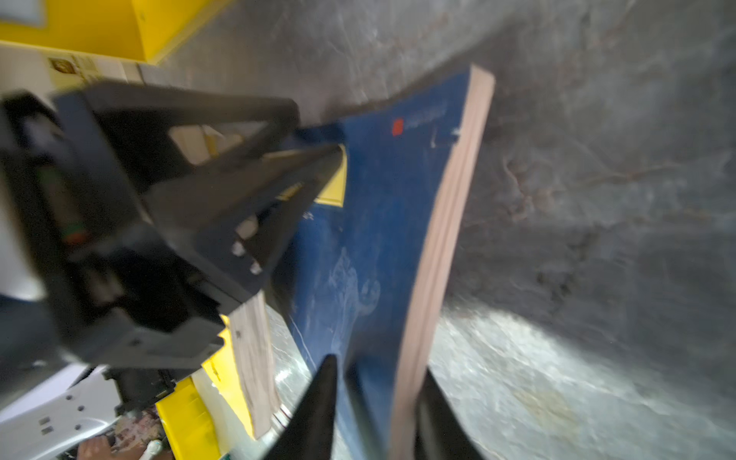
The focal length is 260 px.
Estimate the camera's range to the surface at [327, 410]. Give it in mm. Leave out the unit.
66
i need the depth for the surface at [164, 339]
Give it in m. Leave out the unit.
0.080
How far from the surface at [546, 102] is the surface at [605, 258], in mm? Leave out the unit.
50
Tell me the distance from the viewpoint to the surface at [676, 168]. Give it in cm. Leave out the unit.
6.8
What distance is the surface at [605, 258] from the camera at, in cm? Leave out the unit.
8.2
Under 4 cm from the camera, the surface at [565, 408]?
Nope.
